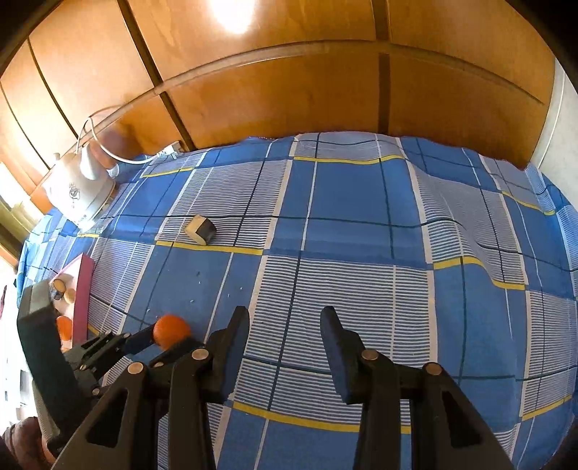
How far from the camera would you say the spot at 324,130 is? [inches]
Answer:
13.7 inches
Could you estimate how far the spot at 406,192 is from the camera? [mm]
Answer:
230 millimetres
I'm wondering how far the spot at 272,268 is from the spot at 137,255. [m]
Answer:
0.212 metres
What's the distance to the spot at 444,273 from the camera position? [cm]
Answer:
17.5 centimetres
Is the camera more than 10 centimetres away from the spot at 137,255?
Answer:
yep
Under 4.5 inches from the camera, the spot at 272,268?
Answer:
nope
